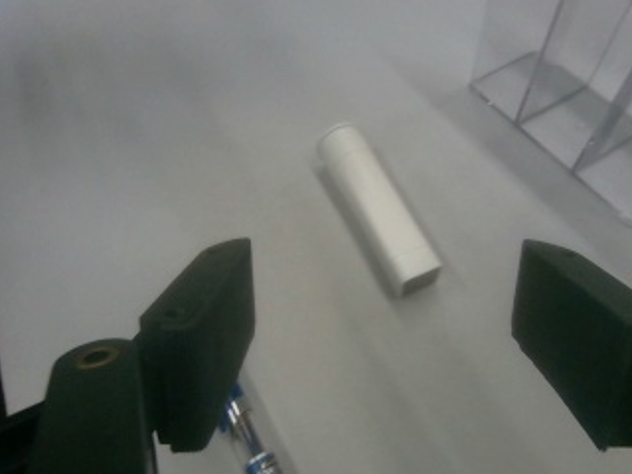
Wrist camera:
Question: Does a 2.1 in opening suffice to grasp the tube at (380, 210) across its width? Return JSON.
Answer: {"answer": true}

